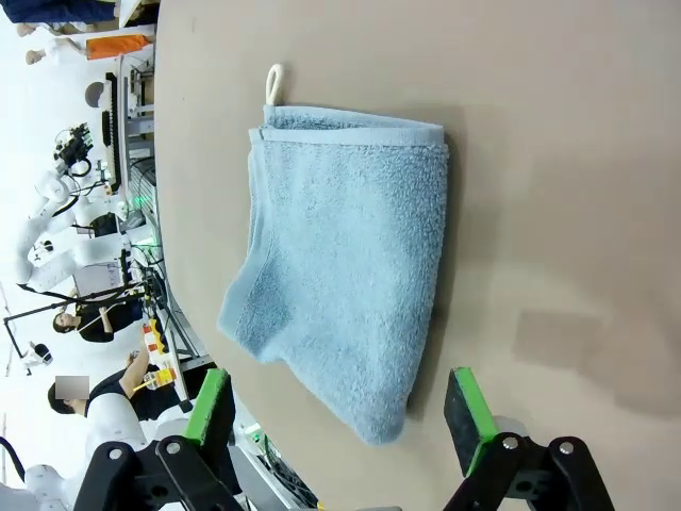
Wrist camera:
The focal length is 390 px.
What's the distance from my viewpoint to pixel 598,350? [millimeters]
It's 122mm away.
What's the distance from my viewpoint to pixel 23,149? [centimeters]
Looks like 285.2cm.
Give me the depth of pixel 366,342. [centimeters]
Somewhere near 20.4cm.
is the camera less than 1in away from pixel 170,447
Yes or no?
no
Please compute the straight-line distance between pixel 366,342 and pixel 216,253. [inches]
About 12.0in.
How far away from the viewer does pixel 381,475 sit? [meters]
Approximately 0.262m.
